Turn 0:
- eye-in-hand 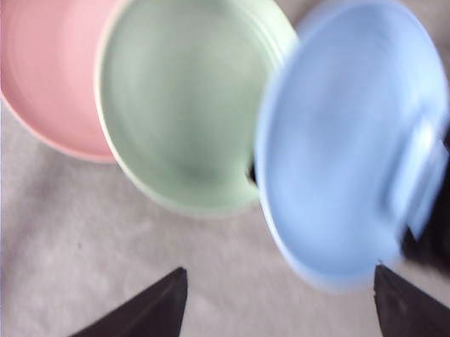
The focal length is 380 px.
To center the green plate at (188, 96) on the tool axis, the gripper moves 7.8 cm to the left and 2.6 cm up.
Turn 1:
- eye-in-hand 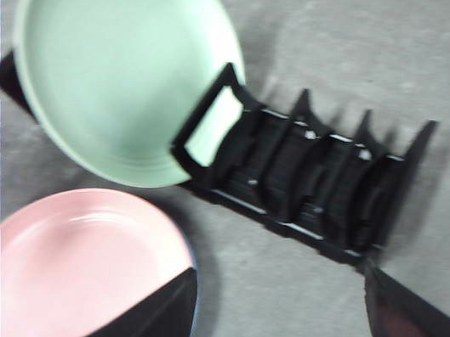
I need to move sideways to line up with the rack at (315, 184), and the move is 3.3 cm to the right.
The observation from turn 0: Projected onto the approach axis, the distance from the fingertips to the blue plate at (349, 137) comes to 19.8 cm.
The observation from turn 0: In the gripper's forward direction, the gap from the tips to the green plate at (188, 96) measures 23.1 cm.
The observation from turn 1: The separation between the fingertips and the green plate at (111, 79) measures 26.9 cm.
